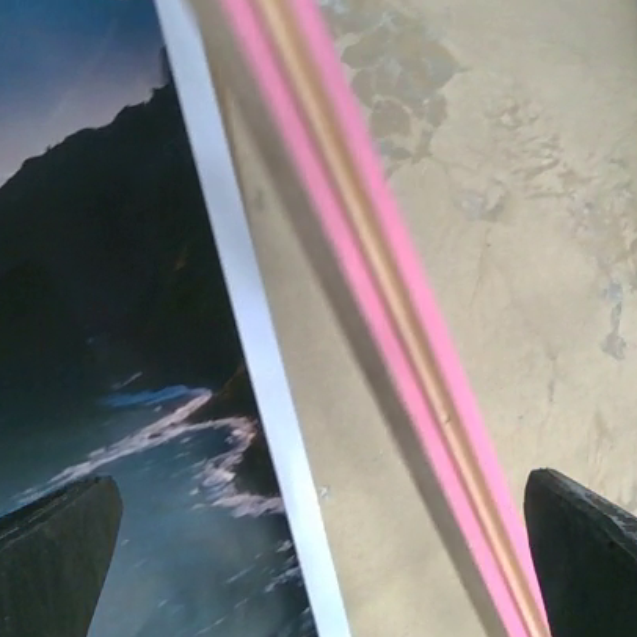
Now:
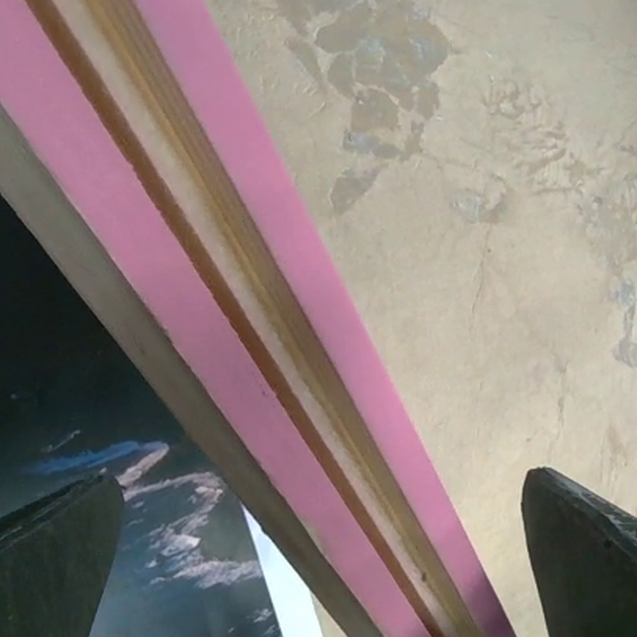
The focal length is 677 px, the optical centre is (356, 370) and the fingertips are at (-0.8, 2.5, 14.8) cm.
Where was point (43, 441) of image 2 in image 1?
[112, 380]
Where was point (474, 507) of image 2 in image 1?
[470, 473]
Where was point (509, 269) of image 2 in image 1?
[506, 262]
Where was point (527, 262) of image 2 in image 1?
[523, 258]
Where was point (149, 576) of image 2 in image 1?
[192, 502]
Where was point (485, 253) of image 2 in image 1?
[485, 247]
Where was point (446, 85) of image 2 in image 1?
[453, 99]
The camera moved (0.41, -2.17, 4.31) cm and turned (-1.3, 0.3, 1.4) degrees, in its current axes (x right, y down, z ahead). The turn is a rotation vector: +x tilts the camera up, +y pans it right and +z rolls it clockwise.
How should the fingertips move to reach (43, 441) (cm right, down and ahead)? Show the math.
Match in image 1: (112, 380)
Lens distortion: small
With the camera's turn undone = (112, 380) rotated by (1.3, -0.3, -1.4) degrees = (108, 371)
Parallax in y = 371 - 441 = -70 px
Pixels from centre = 371 - 370 = 1 px
Depth = (focal length · move down - pixels from centre · move ahead) / parallax = (677 · (-2.17) - 1 · 4.31) / (-70) = (-1469.09 - 4.31) / (-70) = -1473.4 / (-70) = 21.0 cm
Right of the camera = (x - centre x) · depth / focal length = (43 - 356) · 21.0 / 677 = -9.7 cm
Down from the camera = (y - centre y) · depth / focal length = (441 - 370) · 21.0 / 677 = 2.2 cm
From the fingertips = (right, down, depth) - fingertips = (-9.7, 2.2, 21.0) - (-0.8, 2.5, 14.8) = (-8.9, -0.3, 6.2) cm
Would the fingertips close on that exact spot? no
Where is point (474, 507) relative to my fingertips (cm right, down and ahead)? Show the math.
Match in image 1: (470, 473)
Lens distortion: small
With the camera's turn undone = (470, 473) rotated by (1.3, -0.3, -1.4) degrees = (468, 454)
Parallax in y = 454 - 507 = -53 px
Pixels from centre = 454 - 370 = 84 px
Depth = (focal length · move down - pixels from centre · move ahead) / parallax = (677 · (-2.17) - 84 · 4.31) / (-53) = (-1469.09 - 362.04) / (-53) = -1831.13 / (-53) = 34.5 cm
Right of the camera = (x - centre x) · depth / focal length = (474 - 356) · 34.5 / 677 = 6.0 cm
Down from the camera = (y - centre y) · depth / focal length = (507 - 370) · 34.5 / 677 = 7.0 cm
From the fingertips = (right, down, depth) - fingertips = (6.0, 7.0, 34.5) - (-0.8, 2.5, 14.8) = (6.8, 4.5, 19.7) cm
Would the fingertips close on that exact spot? no
